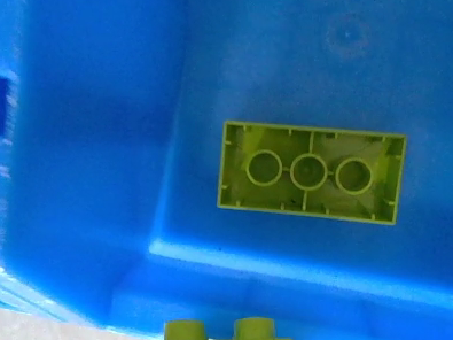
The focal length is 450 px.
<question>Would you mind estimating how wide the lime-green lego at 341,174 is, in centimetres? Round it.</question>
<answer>Approx. 3 centimetres</answer>
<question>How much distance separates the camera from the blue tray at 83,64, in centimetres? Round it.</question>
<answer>Approx. 10 centimetres</answer>
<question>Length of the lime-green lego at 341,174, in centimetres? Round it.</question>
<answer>Approx. 6 centimetres</answer>
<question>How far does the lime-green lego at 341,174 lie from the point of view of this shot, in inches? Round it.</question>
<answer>Approx. 6 inches</answer>
